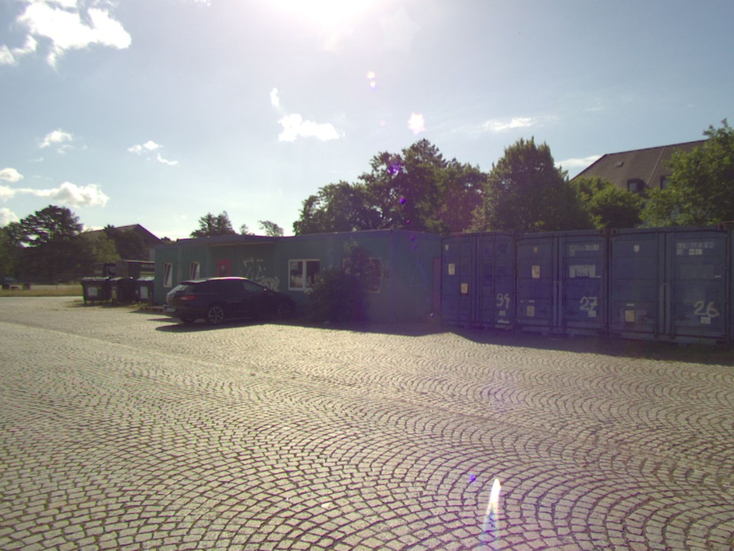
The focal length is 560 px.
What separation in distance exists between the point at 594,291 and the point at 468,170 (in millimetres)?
67438

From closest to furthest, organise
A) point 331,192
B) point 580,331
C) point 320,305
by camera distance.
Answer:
point 580,331
point 320,305
point 331,192

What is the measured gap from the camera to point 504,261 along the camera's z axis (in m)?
14.9

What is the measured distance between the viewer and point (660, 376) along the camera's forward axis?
8361mm

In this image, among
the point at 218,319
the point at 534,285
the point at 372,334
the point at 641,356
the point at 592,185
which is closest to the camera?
the point at 641,356

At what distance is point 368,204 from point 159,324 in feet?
107

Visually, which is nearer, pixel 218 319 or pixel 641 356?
pixel 641 356

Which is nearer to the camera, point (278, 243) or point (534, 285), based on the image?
point (534, 285)

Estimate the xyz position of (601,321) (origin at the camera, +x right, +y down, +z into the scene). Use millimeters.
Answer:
(5551, 1053, 12851)

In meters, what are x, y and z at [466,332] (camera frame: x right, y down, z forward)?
(2.84, 1.56, 15.68)

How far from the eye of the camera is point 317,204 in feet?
171

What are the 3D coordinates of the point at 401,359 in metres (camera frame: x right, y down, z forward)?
(0.67, 1.55, 10.65)

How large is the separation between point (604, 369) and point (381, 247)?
10313 millimetres

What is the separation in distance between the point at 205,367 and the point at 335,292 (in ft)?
26.7

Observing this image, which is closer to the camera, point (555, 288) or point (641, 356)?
point (641, 356)

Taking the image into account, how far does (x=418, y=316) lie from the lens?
19.0 metres

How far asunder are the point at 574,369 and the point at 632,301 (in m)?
3.98

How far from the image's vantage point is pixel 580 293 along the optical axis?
13.2 metres

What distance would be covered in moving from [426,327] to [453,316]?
162cm

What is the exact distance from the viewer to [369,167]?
1979 inches

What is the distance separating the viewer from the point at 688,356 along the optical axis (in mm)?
10710

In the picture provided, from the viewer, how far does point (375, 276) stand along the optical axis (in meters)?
19.8

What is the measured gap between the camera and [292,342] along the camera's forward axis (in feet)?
44.3
